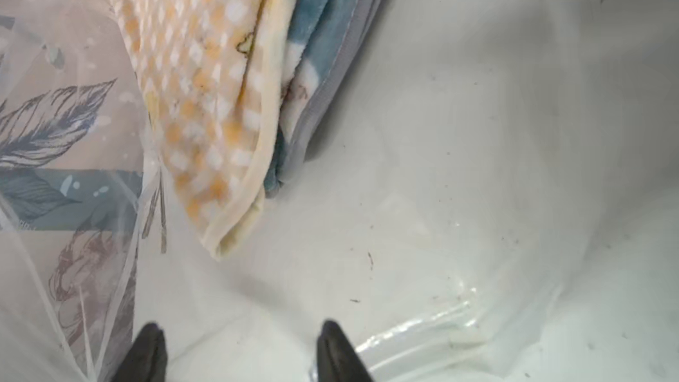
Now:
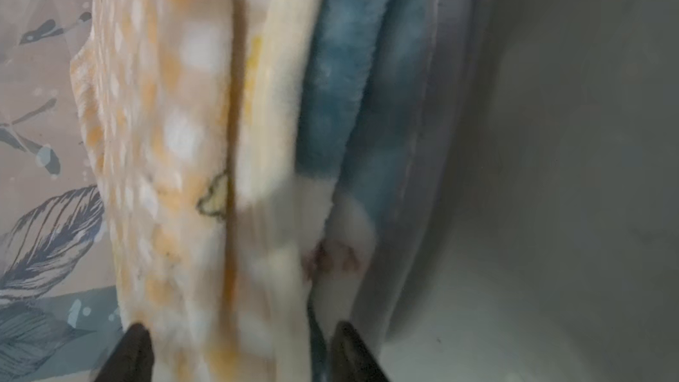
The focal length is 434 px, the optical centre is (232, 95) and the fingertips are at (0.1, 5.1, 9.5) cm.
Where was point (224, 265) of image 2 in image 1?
[242, 81]
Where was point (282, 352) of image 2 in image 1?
[264, 129]
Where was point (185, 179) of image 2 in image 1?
[231, 35]
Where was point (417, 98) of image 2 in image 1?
[349, 15]
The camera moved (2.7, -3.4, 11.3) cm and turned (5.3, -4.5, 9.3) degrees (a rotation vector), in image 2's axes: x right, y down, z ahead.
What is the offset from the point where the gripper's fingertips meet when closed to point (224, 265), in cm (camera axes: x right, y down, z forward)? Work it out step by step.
Same point in image 1: (242, 81)
Lens distortion: small
With the camera's turn undone = (242, 81) rotated by (-5.3, 4.5, -9.3) degrees = (277, 117)
Disparity in y = 117 - 265 = -148 px
Pixels from centre = 117 - 95 = 22 px
Depth = (focal length * move down - pixels from centre * move ahead) / disparity = (434 * (-3.4) - 22 * 11.3) / (-148) = (-1475.6 - 248.6) / (-148) = -1724.2 / (-148) = 11.7 cm
Right of the camera ≈ -0.2 cm
Down from the camera ≈ 4.3 cm
Offset = (right, down, depth) - fingertips = (-0.2, 4.3, 11.7) - (0.1, 5.1, 9.5) = (-0.3, -0.8, 2.2) cm
Between the fingers? no
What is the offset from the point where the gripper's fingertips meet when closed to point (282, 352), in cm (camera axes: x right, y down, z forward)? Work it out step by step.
Same point in image 1: (264, 129)
Lens distortion: small
With the camera's turn undone = (264, 129) rotated by (-5.3, 4.5, -9.3) degrees = (307, 162)
Disparity in y = 162 - 352 = -190 px
Pixels from centre = 162 - 95 = 67 px
Depth = (focal length * move down - pixels from centre * move ahead) / disparity = (434 * (-3.4) - 67 * 11.3) / (-190) = (-1475.6 - 757.1) / (-190) = -2232.7 / (-190) = 11.8 cm
Right of the camera ≈ 1.4 cm
Down from the camera ≈ 6.5 cm
Offset = (right, down, depth) - fingertips = (1.4, 6.5, 11.8) - (0.1, 5.1, 9.5) = (1.3, 1.4, 2.3) cm
Between the fingers? no
